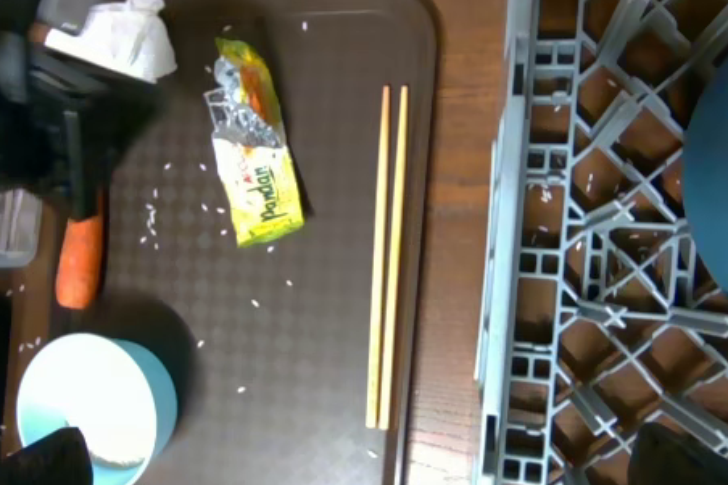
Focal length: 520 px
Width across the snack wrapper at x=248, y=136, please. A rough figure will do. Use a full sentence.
From the image, the width of the snack wrapper at x=248, y=136 is estimated at 5 centimeters.
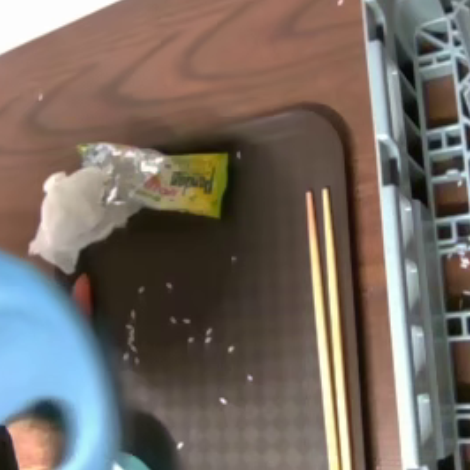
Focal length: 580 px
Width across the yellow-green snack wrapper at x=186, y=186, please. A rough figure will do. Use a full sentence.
From the image, the width of the yellow-green snack wrapper at x=186, y=186 is estimated at 5 centimeters.
